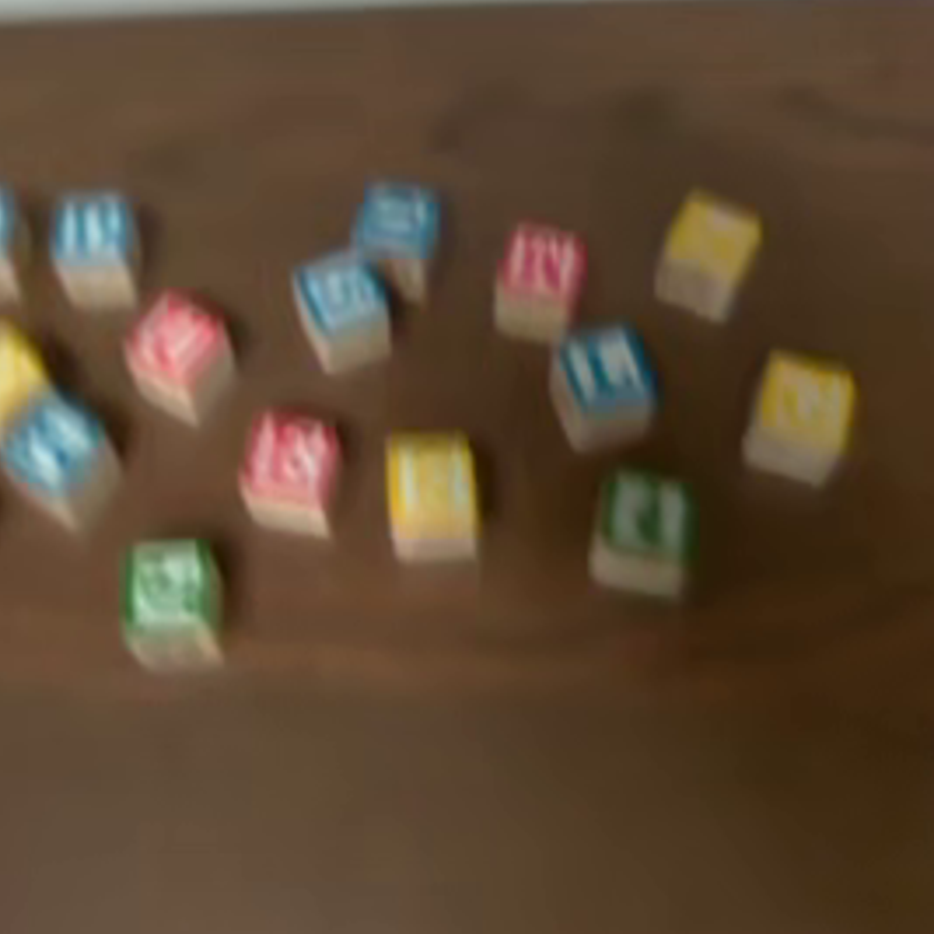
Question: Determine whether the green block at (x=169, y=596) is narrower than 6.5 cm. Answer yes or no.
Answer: Yes

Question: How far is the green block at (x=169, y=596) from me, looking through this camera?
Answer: About 15.3 in.

